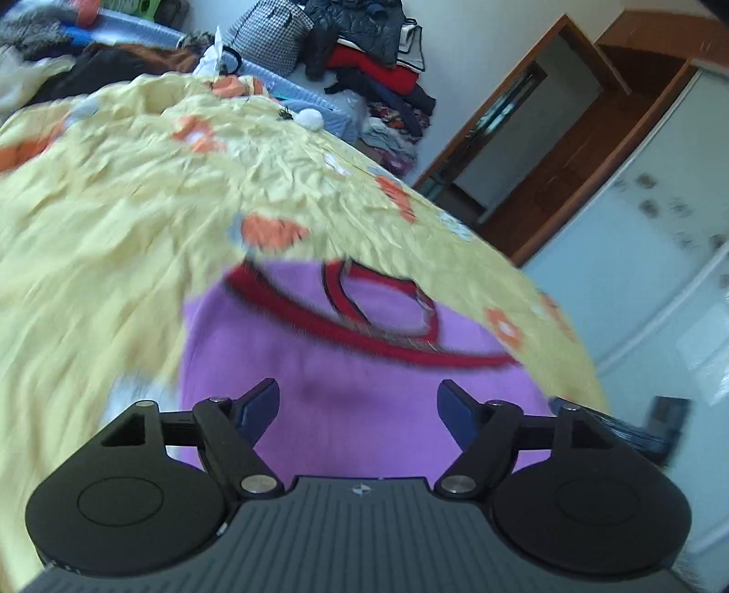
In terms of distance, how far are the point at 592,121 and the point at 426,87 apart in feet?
4.888

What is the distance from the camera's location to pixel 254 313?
0.801 feet

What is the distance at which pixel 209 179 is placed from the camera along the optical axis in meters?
0.329

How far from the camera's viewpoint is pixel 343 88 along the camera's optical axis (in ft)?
5.437

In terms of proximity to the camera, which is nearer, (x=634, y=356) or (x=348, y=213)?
(x=348, y=213)

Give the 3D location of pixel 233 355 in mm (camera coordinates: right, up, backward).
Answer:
(-83, -31, -209)

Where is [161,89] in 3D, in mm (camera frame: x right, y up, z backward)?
(-297, 323, -363)

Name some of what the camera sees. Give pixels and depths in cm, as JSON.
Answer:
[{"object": "yellow bedsheet", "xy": [136, 205], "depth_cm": 23.6}, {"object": "checked bag", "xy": [273, 36], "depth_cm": 125.9}, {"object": "small purple garment", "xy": [318, 337], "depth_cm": 27.4}]

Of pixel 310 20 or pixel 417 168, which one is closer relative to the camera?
pixel 310 20

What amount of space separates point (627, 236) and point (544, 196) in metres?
1.292

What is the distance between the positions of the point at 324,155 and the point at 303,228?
272 mm

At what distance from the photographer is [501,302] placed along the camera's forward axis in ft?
2.088

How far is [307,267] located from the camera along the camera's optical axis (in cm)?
32.9

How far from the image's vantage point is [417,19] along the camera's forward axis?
162.8 cm

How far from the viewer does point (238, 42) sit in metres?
1.282

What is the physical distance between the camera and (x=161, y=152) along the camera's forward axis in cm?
30.4

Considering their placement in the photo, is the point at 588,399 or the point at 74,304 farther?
the point at 588,399

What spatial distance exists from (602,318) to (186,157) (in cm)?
139.7
